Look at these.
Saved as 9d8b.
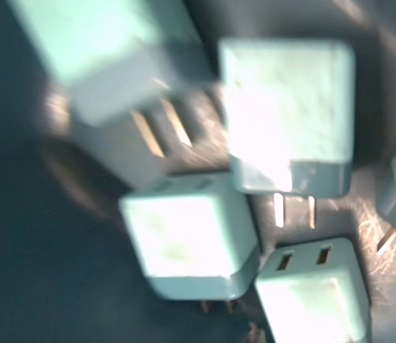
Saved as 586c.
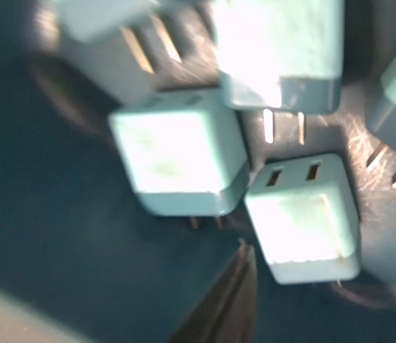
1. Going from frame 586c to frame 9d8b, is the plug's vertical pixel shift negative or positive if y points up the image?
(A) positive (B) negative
(B) negative
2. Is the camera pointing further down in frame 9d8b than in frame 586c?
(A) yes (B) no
(B) no
